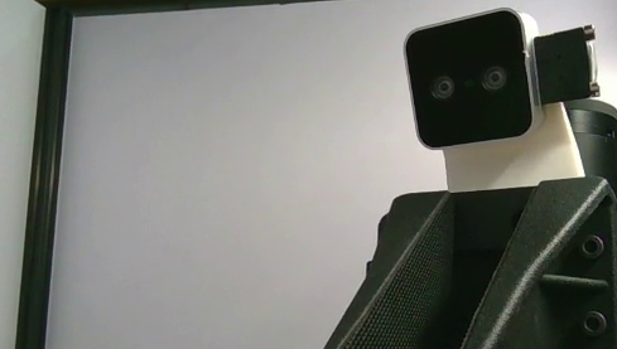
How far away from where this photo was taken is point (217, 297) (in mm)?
844

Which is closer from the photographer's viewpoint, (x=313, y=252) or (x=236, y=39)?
(x=313, y=252)

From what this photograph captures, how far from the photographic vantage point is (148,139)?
93.6cm

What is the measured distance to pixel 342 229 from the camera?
2.656 ft

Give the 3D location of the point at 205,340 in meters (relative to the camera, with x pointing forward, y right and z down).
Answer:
(0.836, -0.154, 0.251)

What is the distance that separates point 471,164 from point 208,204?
28.87 inches

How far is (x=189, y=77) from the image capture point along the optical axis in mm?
939

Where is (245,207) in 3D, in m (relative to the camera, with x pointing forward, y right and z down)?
(0.862, -0.093, 0.052)

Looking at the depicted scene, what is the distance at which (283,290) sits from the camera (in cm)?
81.7

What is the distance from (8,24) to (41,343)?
0.49 m

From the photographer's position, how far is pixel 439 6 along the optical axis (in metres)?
0.84

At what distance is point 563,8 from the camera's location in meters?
0.78

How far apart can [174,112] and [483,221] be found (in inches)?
32.47

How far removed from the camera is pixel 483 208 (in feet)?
0.53

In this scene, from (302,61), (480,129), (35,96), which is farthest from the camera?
(35,96)

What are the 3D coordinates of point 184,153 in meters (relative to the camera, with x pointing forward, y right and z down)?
(0.912, -0.191, -0.032)

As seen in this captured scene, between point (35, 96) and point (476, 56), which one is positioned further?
point (35, 96)

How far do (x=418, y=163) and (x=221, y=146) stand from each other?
0.31 meters

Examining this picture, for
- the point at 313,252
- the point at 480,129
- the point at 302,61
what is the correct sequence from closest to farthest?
the point at 480,129 < the point at 313,252 < the point at 302,61

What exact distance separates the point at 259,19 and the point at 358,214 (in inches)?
14.26

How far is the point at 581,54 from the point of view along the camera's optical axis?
17.1 centimetres

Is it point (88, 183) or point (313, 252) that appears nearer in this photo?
point (313, 252)

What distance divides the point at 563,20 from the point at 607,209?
73.5cm
